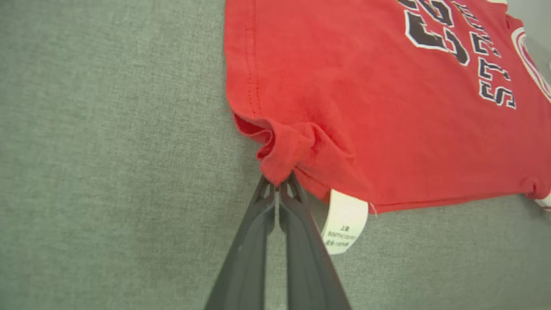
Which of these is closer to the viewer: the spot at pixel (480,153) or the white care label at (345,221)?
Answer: The white care label at (345,221) is the nearer one.
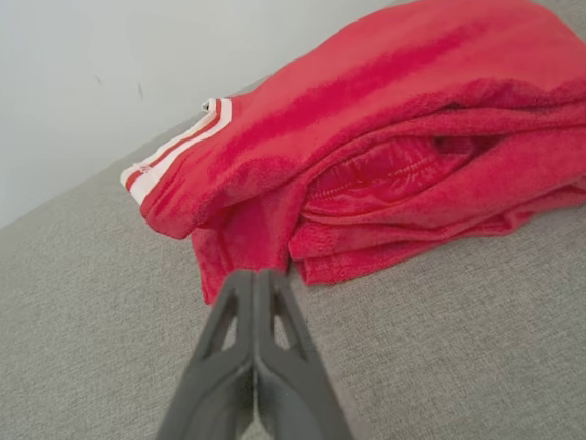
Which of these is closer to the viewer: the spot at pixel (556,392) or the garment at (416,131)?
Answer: The spot at pixel (556,392) is the nearer one.
